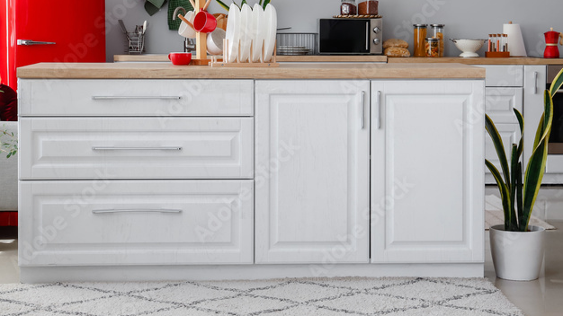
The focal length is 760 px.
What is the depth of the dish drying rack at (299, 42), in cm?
595.7
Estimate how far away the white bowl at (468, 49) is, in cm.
580.1
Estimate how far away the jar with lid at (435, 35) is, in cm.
589.8
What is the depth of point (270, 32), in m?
3.270
